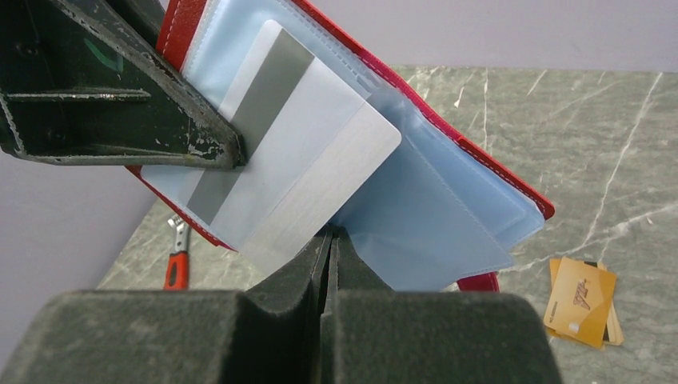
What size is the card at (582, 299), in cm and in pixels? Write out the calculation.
Physical size ≈ 8.4 cm
Edges: (571, 337), (592, 266)
Apparent size = √((592 - 571)² + (337 - 266)²) = 74 px
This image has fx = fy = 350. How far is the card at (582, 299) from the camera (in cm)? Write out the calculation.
Depth = focal length × physical size / apparent size = 350 × 8.4 / 74 = 39.7 cm
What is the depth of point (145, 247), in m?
0.61
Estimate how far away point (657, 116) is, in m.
0.47
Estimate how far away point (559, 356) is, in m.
0.36
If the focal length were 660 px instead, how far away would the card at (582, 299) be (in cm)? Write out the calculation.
Depth = focal length × physical size / apparent size = 660 × 8.4 / 74 = 74.9 cm
